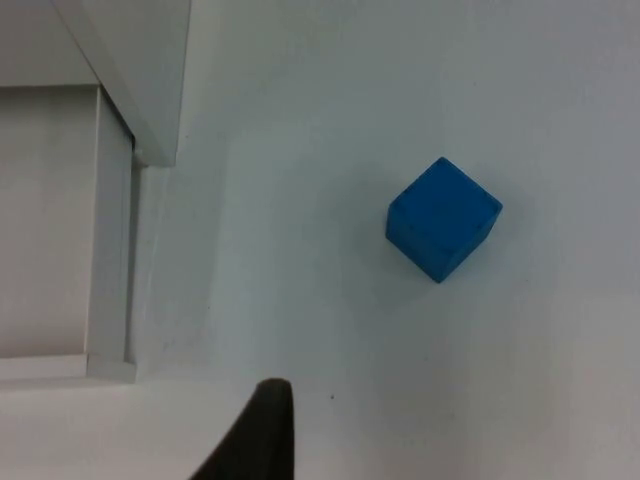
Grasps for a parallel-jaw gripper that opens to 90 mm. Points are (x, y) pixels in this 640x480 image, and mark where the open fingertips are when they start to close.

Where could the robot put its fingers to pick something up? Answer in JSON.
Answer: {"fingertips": [[391, 191], [489, 265]]}

